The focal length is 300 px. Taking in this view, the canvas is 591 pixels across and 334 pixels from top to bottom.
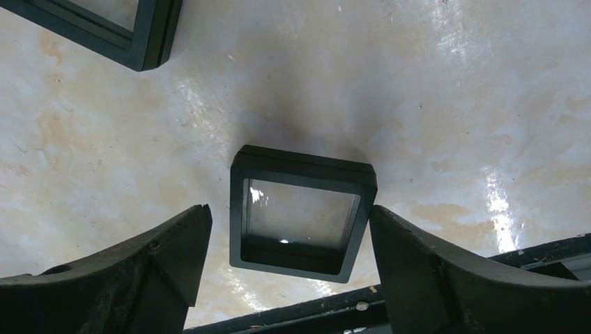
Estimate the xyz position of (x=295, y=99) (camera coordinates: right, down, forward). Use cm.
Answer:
(0.0, -3.3, 14.2)

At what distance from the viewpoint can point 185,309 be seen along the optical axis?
0.385 feet

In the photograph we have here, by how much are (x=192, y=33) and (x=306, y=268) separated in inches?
5.32

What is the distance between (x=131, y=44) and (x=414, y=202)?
0.152m

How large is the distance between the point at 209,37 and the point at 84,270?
0.339ft

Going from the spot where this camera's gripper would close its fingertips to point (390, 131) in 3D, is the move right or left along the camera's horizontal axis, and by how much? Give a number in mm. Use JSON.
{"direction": "right", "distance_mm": 49}

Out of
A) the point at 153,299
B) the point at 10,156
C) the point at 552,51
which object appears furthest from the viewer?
the point at 10,156

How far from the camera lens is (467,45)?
12.2cm

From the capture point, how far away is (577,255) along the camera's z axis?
0.603ft

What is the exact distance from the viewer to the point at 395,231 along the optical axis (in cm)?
11.2

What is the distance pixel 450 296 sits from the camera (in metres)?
0.073

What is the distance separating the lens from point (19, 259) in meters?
0.227

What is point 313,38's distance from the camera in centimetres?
12.8

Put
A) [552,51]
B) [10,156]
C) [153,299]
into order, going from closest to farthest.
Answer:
[153,299] → [552,51] → [10,156]

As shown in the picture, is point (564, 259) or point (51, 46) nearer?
point (51, 46)

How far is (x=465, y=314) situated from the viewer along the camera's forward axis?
0.066 m

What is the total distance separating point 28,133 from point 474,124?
0.235 meters

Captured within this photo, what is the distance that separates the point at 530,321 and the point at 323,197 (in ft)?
0.391

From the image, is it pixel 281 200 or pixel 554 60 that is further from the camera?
pixel 281 200

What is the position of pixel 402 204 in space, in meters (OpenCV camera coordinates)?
(0.058, 0.020, 0.164)

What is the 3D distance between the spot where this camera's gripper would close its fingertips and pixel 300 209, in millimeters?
25

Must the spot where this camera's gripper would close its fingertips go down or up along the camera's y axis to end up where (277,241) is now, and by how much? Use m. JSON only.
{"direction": "down", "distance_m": 0.023}

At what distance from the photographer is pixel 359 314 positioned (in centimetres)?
23.0

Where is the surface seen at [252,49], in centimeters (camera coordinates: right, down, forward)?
(-1.9, -5.3, 13.2)

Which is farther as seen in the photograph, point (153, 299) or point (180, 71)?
point (180, 71)

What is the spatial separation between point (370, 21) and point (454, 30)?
0.034 meters

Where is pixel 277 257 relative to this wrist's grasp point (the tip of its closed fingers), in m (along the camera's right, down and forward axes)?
(-0.007, 0.032, 0.028)
